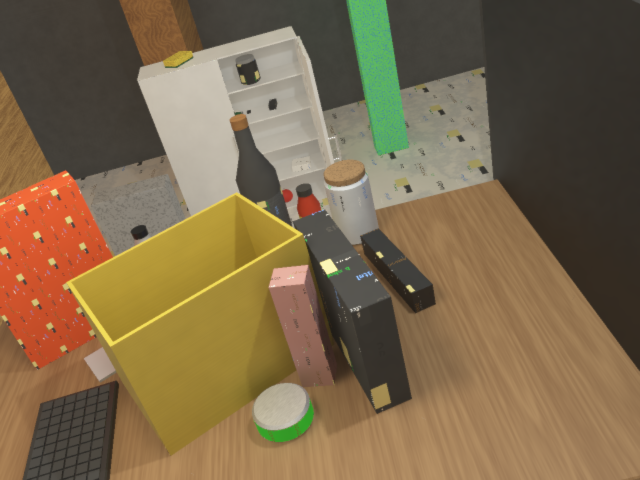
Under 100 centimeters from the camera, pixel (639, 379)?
Yes

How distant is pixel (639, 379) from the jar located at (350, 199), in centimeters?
56.1 centimeters

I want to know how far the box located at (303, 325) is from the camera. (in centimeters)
90.5 centimeters

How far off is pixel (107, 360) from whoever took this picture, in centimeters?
112.8 centimeters

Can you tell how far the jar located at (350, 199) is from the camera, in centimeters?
119.2 centimeters

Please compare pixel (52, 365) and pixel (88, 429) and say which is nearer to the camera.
Pixel (88, 429)

